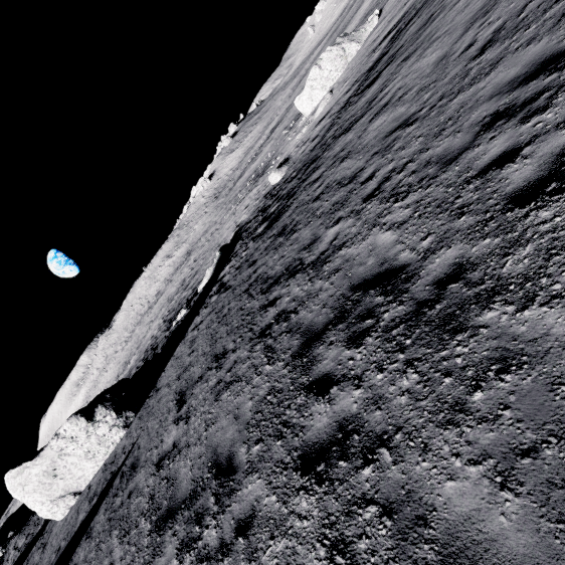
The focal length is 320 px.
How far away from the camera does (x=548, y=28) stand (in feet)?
17.7

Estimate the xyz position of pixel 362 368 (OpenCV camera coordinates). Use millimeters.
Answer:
(1065, 1136, 4260)

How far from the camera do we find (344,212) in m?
8.36

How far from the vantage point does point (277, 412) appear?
17.2 ft

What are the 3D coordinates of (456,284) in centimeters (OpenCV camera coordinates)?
(211, 1, 383)

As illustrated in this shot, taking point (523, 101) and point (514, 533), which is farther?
point (523, 101)

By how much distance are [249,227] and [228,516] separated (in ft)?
60.4

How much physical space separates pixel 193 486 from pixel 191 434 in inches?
65.2

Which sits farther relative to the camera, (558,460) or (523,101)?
(523,101)

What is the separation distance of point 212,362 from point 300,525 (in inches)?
260

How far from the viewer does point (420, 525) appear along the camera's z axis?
2.57m

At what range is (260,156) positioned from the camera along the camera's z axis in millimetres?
48365

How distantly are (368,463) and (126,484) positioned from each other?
878cm

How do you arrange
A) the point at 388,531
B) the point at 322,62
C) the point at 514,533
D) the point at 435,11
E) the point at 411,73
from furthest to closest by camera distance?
the point at 322,62
the point at 435,11
the point at 411,73
the point at 388,531
the point at 514,533

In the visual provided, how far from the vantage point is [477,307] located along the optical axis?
340 centimetres

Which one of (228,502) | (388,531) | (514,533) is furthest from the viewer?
(228,502)

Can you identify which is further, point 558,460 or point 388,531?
point 388,531

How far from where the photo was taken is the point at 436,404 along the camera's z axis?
3.09 meters

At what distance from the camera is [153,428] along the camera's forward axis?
10525mm

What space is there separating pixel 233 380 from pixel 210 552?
3.36 meters

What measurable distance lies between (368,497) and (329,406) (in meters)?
1.32

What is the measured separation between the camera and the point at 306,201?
12.5 m

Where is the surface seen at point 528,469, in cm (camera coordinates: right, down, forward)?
(173, 131, 223)
